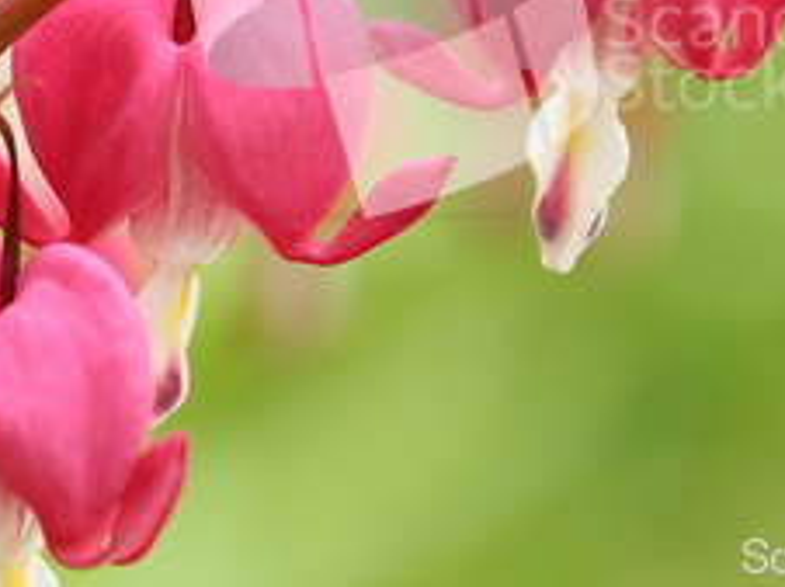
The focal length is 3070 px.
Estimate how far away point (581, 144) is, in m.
0.166
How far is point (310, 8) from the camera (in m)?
0.163
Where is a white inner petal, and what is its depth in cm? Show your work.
Pixel: (578, 151)
Edges: (560, 272), (588, 39)
Size in the image = sqrt((588 - 560)^2 + (272 - 39)^2) = 235 px
Real size ≈ 1.3 cm
Depth = focal length * real size / size in the image = 3070 * 1.3 / 235 = 17.0 cm
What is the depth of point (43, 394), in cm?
15.3
